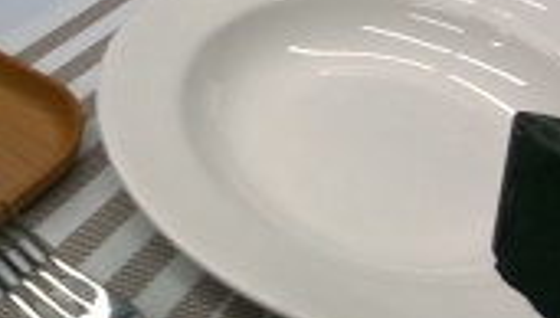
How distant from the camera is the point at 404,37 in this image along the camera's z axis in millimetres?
316

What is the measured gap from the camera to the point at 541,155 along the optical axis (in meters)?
0.093

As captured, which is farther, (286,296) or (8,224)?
(8,224)

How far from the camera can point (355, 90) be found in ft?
0.973

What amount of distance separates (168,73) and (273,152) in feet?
0.157

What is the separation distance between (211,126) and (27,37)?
0.369ft

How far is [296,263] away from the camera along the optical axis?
0.669 feet

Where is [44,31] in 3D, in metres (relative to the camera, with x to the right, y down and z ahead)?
(-0.110, -0.059, 0.318)

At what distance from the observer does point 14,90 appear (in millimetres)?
278

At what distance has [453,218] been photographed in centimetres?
25.3

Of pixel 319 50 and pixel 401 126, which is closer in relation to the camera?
pixel 401 126

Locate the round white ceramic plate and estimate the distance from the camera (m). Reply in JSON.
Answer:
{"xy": [414, 142], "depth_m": 0.279}

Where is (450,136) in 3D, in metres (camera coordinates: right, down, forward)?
(0.063, -0.009, 0.284)

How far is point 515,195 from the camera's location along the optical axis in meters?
0.099

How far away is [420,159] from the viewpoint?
0.273m

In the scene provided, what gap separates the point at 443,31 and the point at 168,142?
0.144 meters

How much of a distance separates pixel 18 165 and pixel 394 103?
0.489 ft

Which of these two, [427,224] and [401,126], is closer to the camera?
[427,224]
